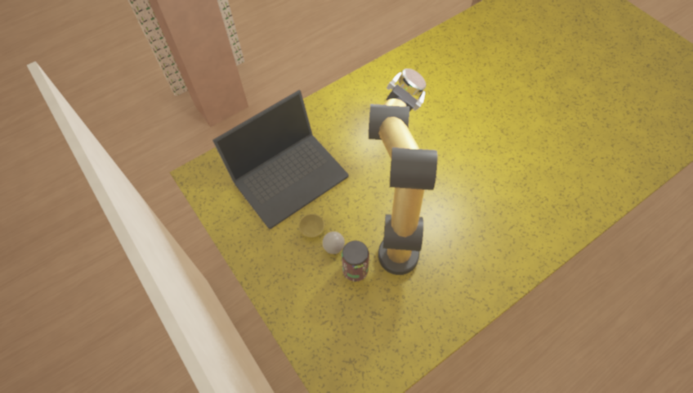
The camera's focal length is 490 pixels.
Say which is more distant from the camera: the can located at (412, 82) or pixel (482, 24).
pixel (482, 24)
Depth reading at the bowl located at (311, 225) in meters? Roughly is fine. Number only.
1.5
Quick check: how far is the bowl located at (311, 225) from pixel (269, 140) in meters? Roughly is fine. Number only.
0.3
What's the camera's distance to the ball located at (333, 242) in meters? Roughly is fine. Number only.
1.4
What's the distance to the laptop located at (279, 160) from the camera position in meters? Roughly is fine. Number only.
1.6
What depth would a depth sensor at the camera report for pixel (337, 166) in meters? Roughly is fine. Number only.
1.6
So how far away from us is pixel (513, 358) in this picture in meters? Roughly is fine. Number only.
2.2
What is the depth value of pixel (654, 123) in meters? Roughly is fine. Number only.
1.7
